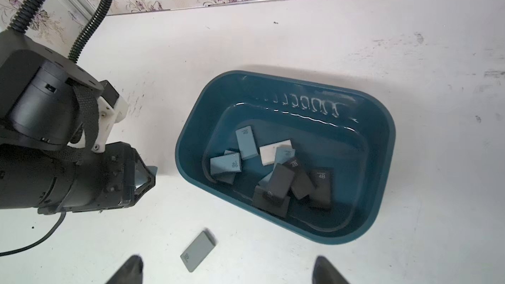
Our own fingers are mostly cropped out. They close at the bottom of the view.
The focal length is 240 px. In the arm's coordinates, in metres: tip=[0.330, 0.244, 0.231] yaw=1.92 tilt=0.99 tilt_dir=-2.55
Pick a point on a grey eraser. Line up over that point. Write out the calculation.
Grey eraser: pixel (202, 245)
Spot straight below the gripper: (288, 270)
Error right in the image ~ -0.109 m
Error up in the image ~ 0.027 m
Image right, in the arm's axes = (cos(yaw), sin(yaw)) = (cos(1.92), sin(1.92)) = (-0.342, 0.940)
Image up, in the arm's axes = (-sin(yaw), cos(yaw)) = (-0.940, -0.342)
Move = error right * image right + error up * image up = -0.109 * (-0.342, 0.940) + 0.027 * (-0.940, -0.342) = (0.012, -0.112) m
Goal = tip + move = (0.330, 0.244) + (0.012, -0.112) = (0.342, 0.132) m
Length of the move = sqrt(0.012**2 + (-0.112)**2) = 0.113 m
Lined up already (within 0.02 m)? 0.113 >= 0.02, so no
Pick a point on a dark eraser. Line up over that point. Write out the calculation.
Dark eraser: pixel (302, 185)
Spot straight below the gripper: (288, 270)
Error right in the image ~ 0.029 m
Error up in the image ~ 0.085 m
Image right, in the arm's axes = (cos(yaw), sin(yaw)) = (cos(1.92), sin(1.92)) = (-0.342, 0.940)
Image up, in the arm's axes = (-sin(yaw), cos(yaw)) = (-0.940, -0.342)
Move = error right * image right + error up * image up = 0.029 * (-0.342, 0.940) + 0.085 * (-0.940, -0.342) = (-0.090, -0.002) m
Goal = tip + move = (0.330, 0.244) + (-0.090, -0.002) = (0.240, 0.242) m
Length of the move = sqrt((-0.090)**2 + (-0.002)**2) = 0.090 m
Lined up already (within 0.02 m)? 0.090 >= 0.02, so no
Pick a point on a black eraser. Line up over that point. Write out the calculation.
Black eraser: pixel (278, 185)
Spot straight below the gripper: (288, 270)
Error right in the image ~ 0.002 m
Error up in the image ~ 0.084 m
Image right, in the arm's axes = (cos(yaw), sin(yaw)) = (cos(1.92), sin(1.92)) = (-0.342, 0.940)
Image up, in the arm's axes = (-sin(yaw), cos(yaw)) = (-0.940, -0.342)
Move = error right * image right + error up * image up = 0.002 * (-0.342, 0.940) + 0.084 * (-0.940, -0.342) = (-0.080, -0.027) m
Goal = tip + move = (0.330, 0.244) + (-0.080, -0.027) = (0.250, 0.217) m
Length of the move = sqrt((-0.080)**2 + (-0.027)**2) = 0.084 m
Lined up already (within 0.02 m)? 0.084 >= 0.02, so no
